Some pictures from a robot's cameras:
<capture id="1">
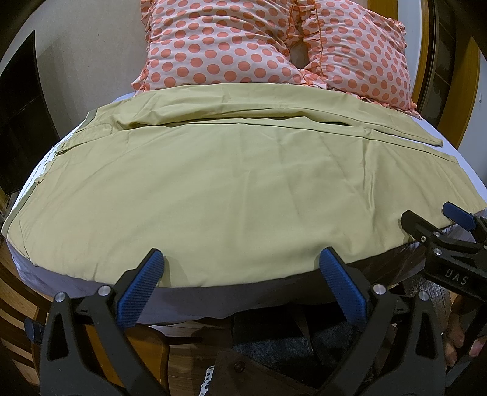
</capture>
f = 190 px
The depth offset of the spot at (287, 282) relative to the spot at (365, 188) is -4.3 cm.
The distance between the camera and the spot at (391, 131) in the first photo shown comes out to 25.4 cm.
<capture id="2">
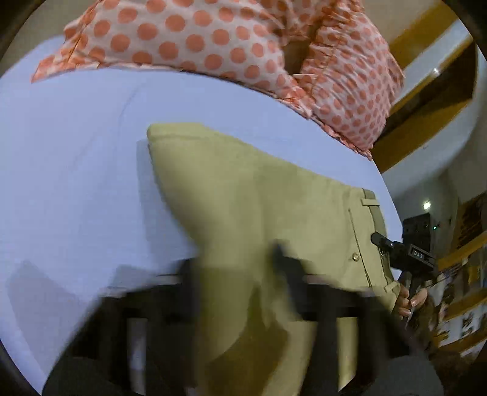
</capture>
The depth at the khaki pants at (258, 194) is 16.4 cm.
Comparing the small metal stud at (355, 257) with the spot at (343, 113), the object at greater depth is the spot at (343, 113).
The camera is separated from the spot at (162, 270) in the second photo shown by 10.4 cm.
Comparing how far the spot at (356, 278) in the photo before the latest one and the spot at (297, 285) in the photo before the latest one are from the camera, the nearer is the spot at (356, 278) in the photo before the latest one.
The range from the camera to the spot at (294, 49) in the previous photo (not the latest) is 44.5 cm.
